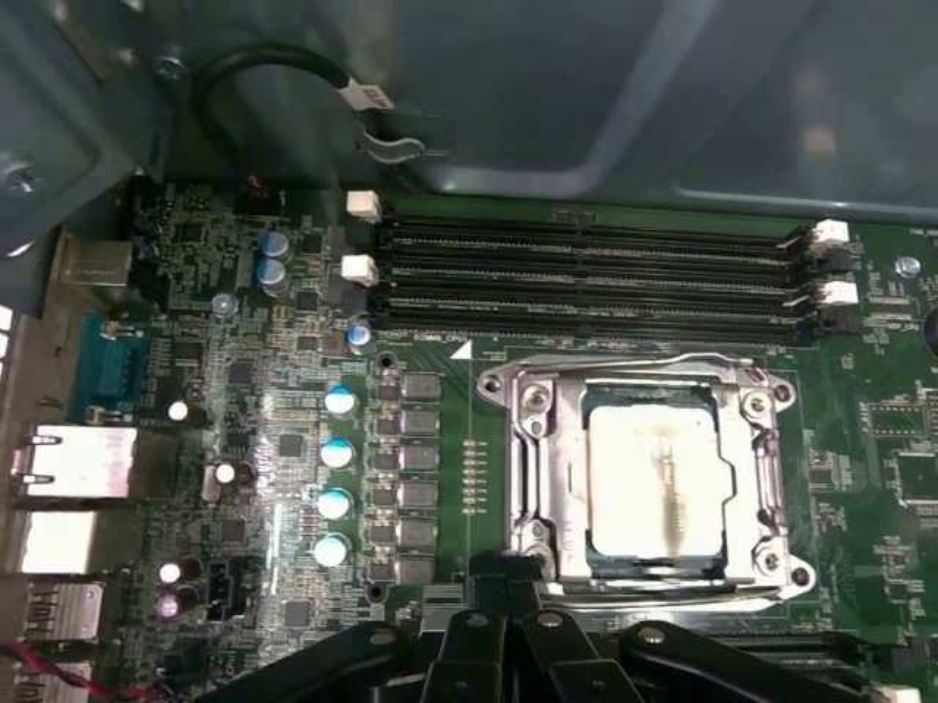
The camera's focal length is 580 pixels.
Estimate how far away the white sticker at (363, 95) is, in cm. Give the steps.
Actual size ≈ 1.1 cm
Edge pixels: (342, 95), (386, 95)
Apparent size = 386 - 342 = 44 px
Depth = focal length × actual size / apparent size = 580 × 1.1 / 44 = 14.5 cm
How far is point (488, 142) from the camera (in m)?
0.175
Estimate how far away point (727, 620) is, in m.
0.171
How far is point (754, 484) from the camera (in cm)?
17.6
